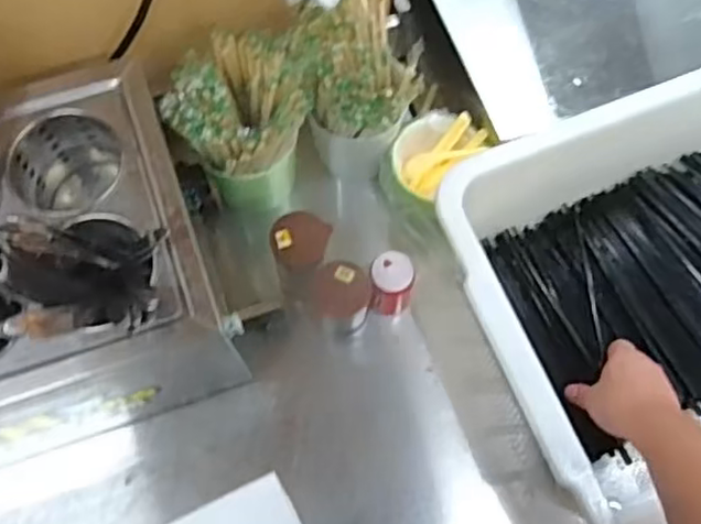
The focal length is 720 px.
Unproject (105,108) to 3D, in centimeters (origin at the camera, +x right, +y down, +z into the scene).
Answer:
(-22.4, -14.0, 65.8)

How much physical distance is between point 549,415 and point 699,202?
1.257 feet

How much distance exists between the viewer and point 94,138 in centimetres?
70.7

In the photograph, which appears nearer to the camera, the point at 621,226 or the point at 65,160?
the point at 65,160

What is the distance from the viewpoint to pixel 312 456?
785mm

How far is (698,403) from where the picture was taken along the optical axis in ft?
2.508

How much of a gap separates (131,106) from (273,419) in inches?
14.34

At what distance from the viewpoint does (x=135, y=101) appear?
666mm

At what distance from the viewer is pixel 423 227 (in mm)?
817

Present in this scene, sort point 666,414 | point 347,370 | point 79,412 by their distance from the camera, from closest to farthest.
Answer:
point 666,414 < point 79,412 < point 347,370

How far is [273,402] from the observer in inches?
31.55

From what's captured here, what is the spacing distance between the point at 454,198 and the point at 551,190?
19.9cm

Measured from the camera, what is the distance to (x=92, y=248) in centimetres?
65.0

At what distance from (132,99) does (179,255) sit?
6.44 inches

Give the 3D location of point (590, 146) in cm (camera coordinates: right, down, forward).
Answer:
(28.2, -13.6, 84.9)

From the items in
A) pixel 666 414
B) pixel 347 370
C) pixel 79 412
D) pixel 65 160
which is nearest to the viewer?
pixel 666 414

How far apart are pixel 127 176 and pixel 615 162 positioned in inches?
21.89

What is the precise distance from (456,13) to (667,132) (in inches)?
11.62

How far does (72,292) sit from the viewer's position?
2.123 feet

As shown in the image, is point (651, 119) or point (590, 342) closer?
point (590, 342)

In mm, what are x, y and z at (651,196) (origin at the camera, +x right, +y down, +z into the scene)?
(352, -77, 843)

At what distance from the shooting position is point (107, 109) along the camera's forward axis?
2.161ft
